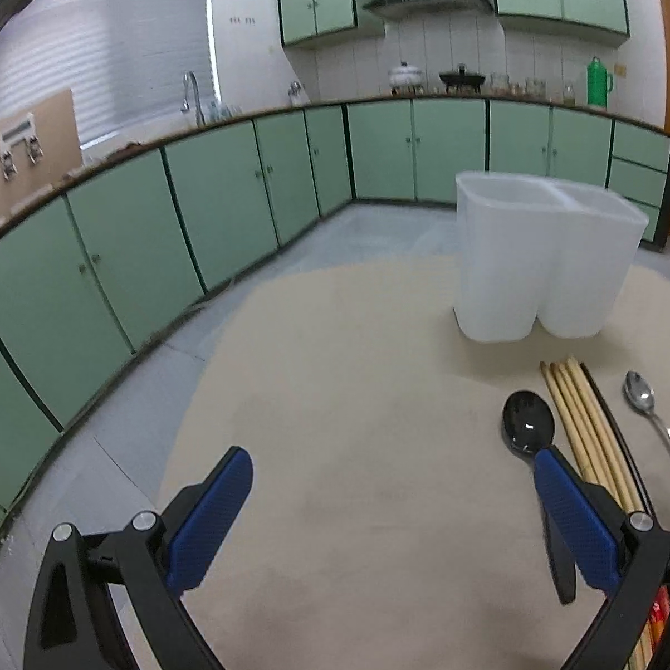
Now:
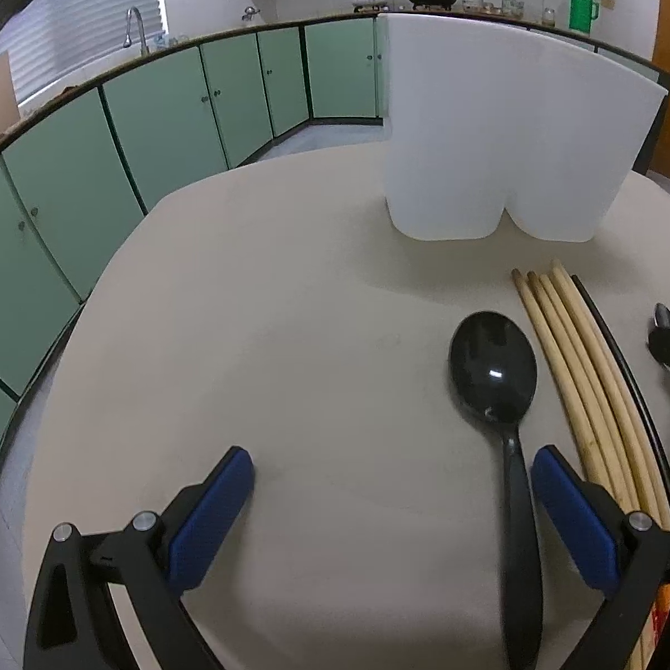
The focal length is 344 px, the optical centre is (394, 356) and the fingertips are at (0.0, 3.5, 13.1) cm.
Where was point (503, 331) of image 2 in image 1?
[534, 403]
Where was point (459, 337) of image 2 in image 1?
[508, 405]
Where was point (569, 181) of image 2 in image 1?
[580, 294]
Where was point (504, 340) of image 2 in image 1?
[535, 410]
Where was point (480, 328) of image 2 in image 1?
[521, 399]
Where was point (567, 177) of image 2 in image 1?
[578, 292]
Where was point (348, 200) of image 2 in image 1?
[423, 307]
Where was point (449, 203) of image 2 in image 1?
[500, 315]
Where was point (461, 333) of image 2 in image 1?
[508, 406]
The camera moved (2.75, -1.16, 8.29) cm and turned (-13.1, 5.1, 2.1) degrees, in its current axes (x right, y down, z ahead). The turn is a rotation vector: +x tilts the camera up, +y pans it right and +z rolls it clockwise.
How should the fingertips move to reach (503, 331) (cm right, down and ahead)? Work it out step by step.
Same point in image 1: (534, 403)
Lens distortion: too large to triangulate
Estimated depth ~ 12.4 cm
Right of the camera ~ 4.1 cm
Down from the camera ~ -0.9 cm
Offset = (right, down, depth) - fingertips = (4.1, -0.9, 12.4) - (0.0, 3.5, 13.1) = (4.1, -4.4, -0.7) cm
Between the fingers? no
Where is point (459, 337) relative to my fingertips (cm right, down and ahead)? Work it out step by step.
Same point in image 1: (508, 405)
Lens distortion: too large to triangulate
Estimated depth ~ 12.8 cm
Right of the camera = (x - centre x) * depth / focal length = (459 - 394) * 12.8 / 344 = 2.4 cm
Down from the camera = (y - centre y) * depth / focal length = (337 - 356) * 12.8 / 344 = -0.7 cm
Offset = (right, down, depth) - fingertips = (2.4, -0.7, 12.8) - (0.0, 3.5, 13.1) = (2.4, -4.2, -0.3) cm
Between the fingers? no
